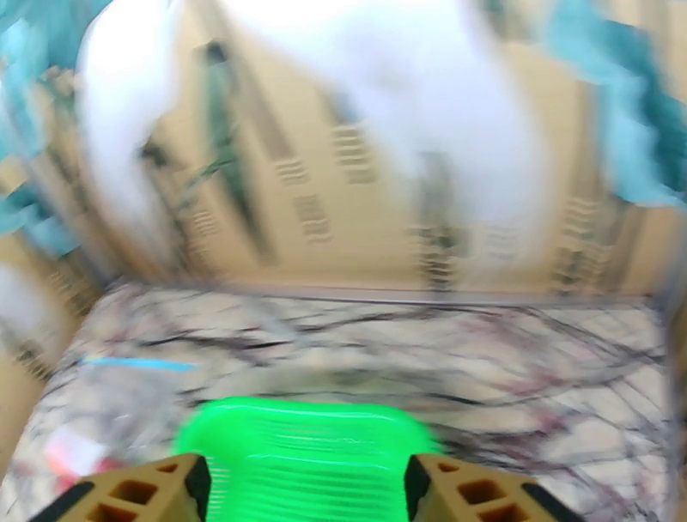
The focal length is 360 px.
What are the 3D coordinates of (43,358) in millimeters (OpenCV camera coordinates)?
(-624, 207, 599)

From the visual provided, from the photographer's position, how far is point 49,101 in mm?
458

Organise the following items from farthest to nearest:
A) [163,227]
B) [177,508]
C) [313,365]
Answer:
[163,227], [313,365], [177,508]

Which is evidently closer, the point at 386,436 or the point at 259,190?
the point at 386,436

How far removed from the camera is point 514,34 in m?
0.251

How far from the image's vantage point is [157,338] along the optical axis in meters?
0.578

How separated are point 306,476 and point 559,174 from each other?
469 mm

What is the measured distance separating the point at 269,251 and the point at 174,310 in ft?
0.666

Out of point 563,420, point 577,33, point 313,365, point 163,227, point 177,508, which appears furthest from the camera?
point 163,227

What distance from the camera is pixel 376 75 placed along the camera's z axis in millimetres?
339

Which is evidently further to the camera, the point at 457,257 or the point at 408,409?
the point at 457,257

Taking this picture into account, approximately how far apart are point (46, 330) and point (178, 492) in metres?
0.817

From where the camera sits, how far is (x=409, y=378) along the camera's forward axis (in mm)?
409

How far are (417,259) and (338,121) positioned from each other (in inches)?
9.31

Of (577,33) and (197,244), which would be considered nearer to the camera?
(577,33)

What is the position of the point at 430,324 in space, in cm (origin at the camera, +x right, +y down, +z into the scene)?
(14.0, 7.5, 44.7)

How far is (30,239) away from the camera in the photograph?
1.959ft

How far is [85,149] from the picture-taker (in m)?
0.534

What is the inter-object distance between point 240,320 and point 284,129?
290mm

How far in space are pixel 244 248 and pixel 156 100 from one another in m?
0.298

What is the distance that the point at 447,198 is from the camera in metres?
0.443

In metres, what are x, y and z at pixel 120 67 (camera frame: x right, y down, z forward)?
(-0.285, -0.282, 0.389)

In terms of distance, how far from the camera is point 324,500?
34.0cm
